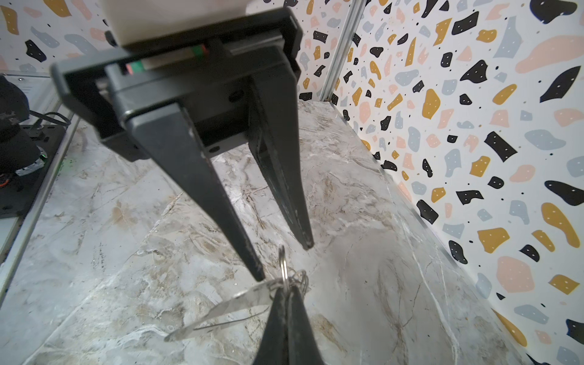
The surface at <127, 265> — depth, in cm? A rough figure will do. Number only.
30
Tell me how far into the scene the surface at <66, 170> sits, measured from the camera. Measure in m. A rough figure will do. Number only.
0.37
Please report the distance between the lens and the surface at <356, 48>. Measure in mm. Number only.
675
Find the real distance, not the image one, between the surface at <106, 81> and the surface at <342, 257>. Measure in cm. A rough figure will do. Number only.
39
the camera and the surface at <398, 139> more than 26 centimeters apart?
yes
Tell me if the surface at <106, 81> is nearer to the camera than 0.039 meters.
no
